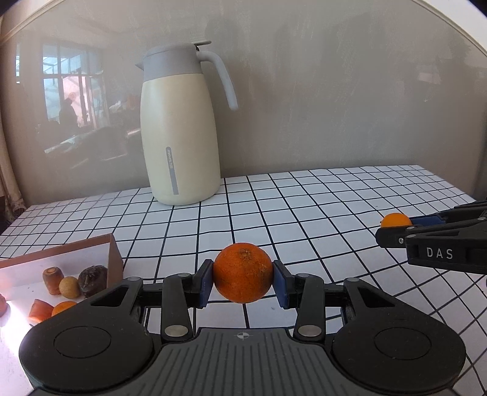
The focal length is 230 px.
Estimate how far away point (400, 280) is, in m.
0.197
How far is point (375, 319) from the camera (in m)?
0.060
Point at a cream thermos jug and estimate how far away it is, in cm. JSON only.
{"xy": [180, 145], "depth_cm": 32.5}
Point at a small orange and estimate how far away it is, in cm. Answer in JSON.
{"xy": [393, 219], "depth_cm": 18.0}
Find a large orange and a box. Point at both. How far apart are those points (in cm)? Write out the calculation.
Large orange: at (242, 267), depth ≈ 12.9 cm
Box: at (76, 252), depth ≈ 21.4 cm
Offset across the image ≈ 19.7 cm
Depth offset = 21.4 − 12.9 = 8.5 cm
Total distance = √(offset across the image² + depth offset²) = √(19.7² + 8.5²) = 21.5 cm
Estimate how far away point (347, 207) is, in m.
0.340
